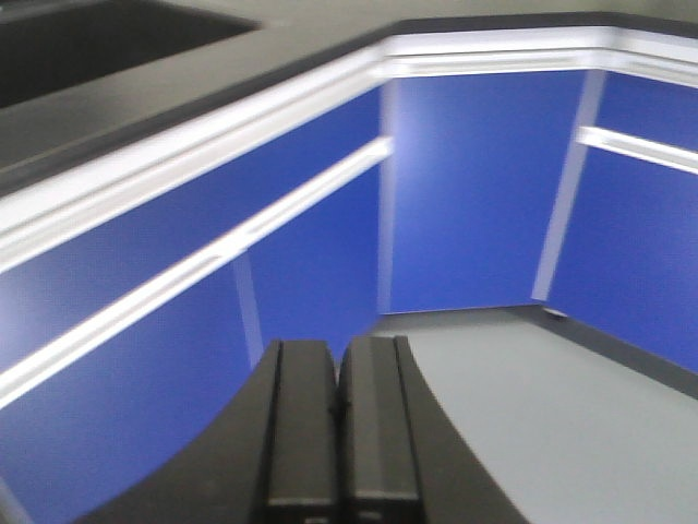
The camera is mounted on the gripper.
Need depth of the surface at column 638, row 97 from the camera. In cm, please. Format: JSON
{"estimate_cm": 88}

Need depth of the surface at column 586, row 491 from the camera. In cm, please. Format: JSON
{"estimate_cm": 95}

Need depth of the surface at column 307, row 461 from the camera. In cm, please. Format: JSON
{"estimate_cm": 8}

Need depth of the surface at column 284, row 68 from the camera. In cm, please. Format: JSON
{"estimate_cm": 67}

